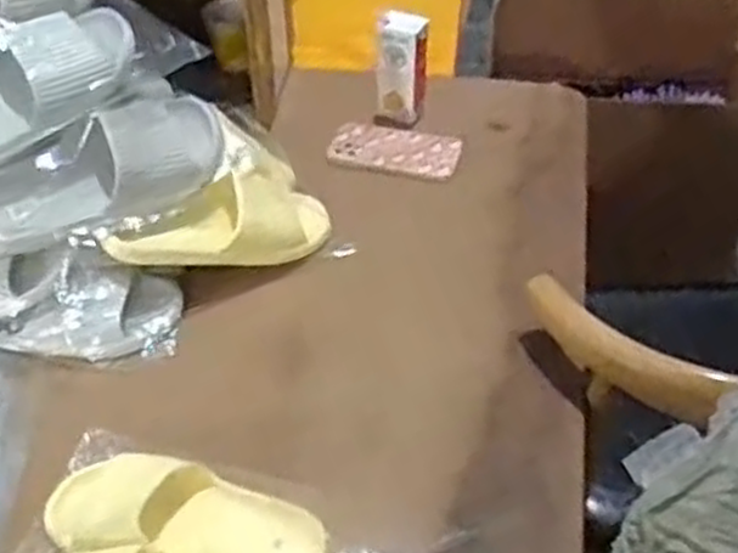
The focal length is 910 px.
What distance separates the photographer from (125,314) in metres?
0.91

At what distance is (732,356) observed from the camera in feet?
4.32

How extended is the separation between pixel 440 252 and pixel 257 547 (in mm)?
392

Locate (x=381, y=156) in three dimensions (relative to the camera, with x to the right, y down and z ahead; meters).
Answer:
(0.014, -0.140, 1.078)

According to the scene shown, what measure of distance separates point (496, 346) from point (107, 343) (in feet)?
1.27

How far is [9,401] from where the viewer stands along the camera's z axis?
2.856ft

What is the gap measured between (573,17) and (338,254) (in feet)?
3.01

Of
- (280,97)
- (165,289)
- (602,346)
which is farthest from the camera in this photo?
(280,97)

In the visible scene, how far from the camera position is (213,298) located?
952 mm

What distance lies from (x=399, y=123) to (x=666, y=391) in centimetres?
50.8

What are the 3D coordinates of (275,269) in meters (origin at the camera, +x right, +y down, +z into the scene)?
(-0.100, -0.008, 0.968)

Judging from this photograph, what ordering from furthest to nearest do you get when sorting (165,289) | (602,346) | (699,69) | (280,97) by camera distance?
(699,69) → (280,97) → (165,289) → (602,346)

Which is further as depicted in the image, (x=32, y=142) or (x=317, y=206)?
(x=317, y=206)

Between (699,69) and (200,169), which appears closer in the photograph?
(200,169)

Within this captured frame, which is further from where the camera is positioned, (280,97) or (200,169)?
(280,97)

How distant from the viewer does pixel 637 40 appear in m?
1.63

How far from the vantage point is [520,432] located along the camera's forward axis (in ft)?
2.69

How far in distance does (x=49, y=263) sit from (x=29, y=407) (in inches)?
5.57

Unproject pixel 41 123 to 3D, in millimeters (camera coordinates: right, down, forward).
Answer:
(-303, -142, 845)

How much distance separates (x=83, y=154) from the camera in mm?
871

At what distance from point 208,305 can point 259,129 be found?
22.1cm

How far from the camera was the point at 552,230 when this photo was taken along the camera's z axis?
1025 mm

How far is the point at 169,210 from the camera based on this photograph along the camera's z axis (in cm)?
92.1
